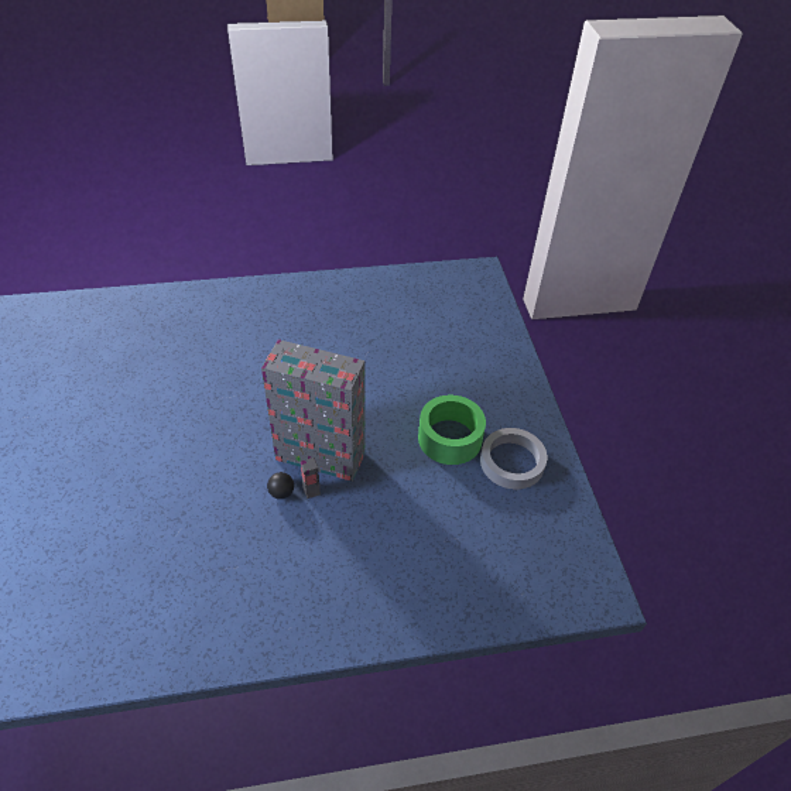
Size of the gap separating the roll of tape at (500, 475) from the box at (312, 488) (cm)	25
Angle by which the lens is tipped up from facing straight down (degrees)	41
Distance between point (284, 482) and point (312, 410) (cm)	13
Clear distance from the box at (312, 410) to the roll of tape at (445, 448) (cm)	9
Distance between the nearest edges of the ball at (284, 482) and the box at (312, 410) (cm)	3
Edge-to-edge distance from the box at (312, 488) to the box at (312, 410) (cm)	2
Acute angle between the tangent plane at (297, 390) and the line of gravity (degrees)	0
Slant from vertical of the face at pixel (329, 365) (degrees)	90
